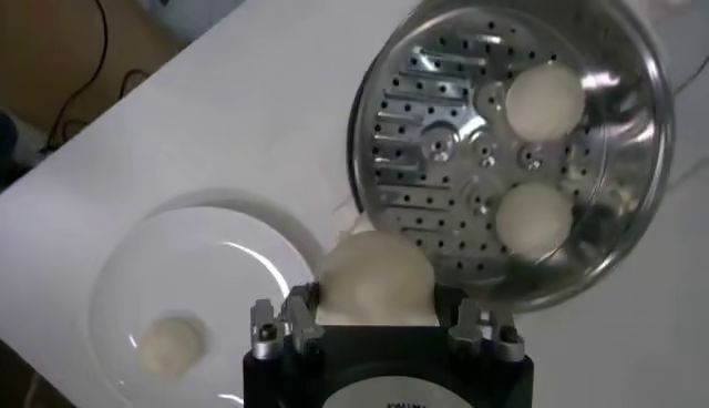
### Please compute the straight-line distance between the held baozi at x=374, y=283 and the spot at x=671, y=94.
32.6 cm

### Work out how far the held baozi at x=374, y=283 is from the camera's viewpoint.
21.2 cm

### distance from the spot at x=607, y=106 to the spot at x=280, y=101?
39.2 cm

